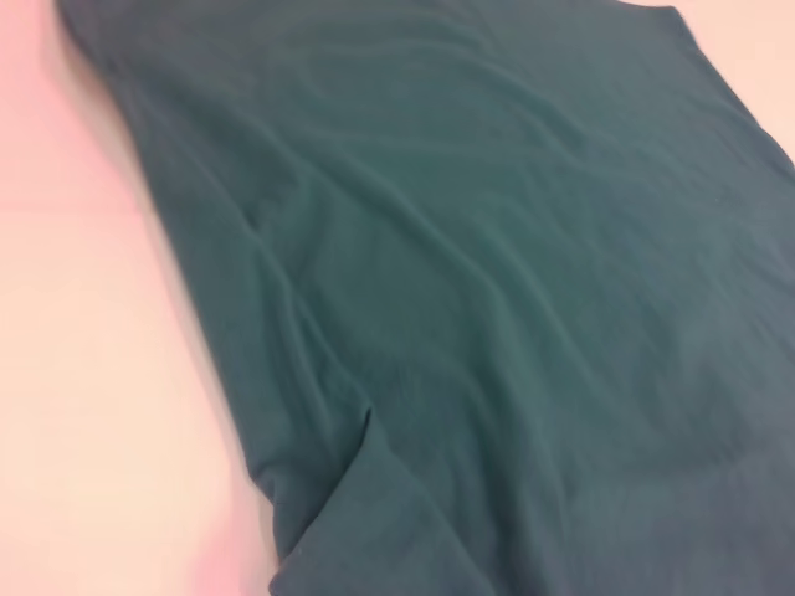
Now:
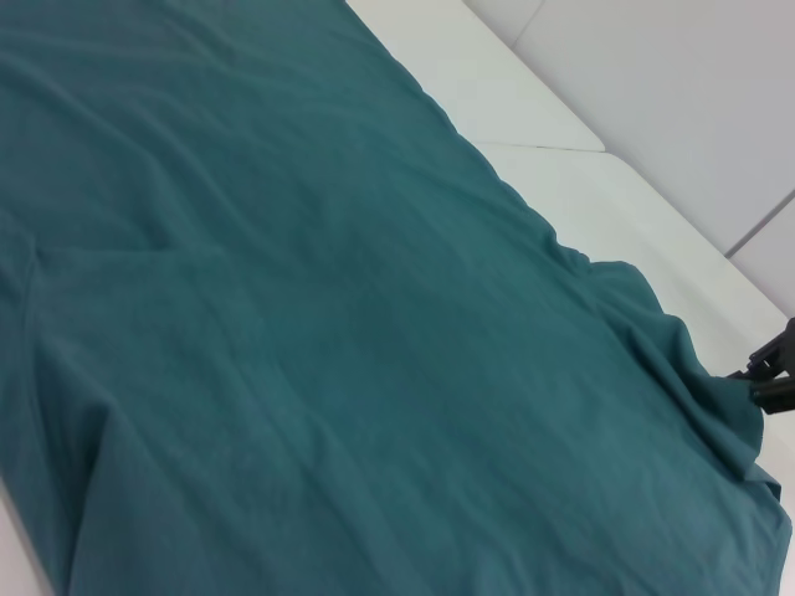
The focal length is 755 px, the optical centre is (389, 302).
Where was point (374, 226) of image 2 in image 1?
[738, 372]
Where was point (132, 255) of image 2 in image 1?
[470, 419]
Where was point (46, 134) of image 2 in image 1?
[396, 266]
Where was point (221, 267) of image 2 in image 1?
[561, 435]
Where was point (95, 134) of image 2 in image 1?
[441, 262]
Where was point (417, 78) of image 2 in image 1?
[792, 154]
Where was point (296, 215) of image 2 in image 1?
[645, 359]
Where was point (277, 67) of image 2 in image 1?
[631, 156]
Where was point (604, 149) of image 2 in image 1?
out of view
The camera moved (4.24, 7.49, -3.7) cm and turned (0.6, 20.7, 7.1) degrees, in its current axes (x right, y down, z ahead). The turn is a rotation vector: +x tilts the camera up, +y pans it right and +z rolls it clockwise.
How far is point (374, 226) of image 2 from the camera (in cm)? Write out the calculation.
In image 1: (738, 372)
Lens distortion: small
With the camera's turn undone = (738, 372) rotated by (-0.6, -20.7, -7.1) degrees = (450, 350)
Parallax in y = 350 - 226 = 124 px
Pixels from centre = 350 - 302 = 48 px
Depth = (focal length * move down - pixels from centre * move ahead) / parallax = (755 * 7.49 - 48 * (-3.7)) / 124 = (5654.95 - (-177.6)) / 124 = 5832.55 / 124 = 47.0 cm
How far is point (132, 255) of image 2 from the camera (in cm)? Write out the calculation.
In image 1: (470, 419)
Lens distortion: small
With the camera's turn undone = (470, 419) rotated by (-0.6, -20.7, -7.1) degrees = (208, 436)
Parallax in y = 436 - 255 = 181 px
Pixels from centre = 436 - 302 = 134 px
Depth = (focal length * move down - pixels from centre * move ahead) / parallax = (755 * 7.49 - 134 * (-3.7)) / 181 = (5654.95 - (-495.8)) / 181 = 6150.75 / 181 = 34.0 cm
